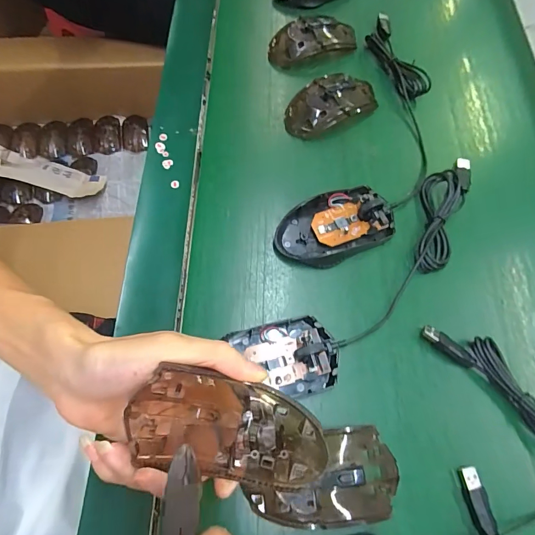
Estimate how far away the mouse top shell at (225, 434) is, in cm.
21.3
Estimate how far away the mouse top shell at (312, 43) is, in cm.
42.9
